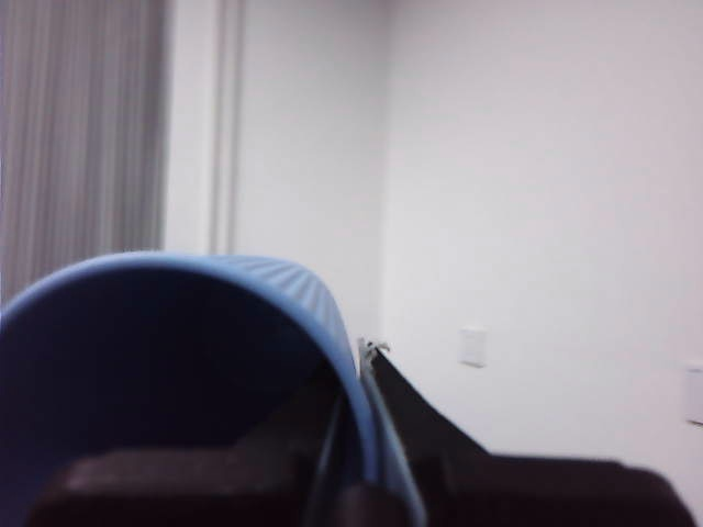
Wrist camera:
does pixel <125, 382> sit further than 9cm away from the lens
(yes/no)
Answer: Yes
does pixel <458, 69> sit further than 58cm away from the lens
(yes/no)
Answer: Yes
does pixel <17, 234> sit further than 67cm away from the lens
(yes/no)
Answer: Yes
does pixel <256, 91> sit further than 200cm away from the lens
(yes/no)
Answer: No
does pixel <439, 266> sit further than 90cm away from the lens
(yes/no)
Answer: Yes
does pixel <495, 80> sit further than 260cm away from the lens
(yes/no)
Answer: No
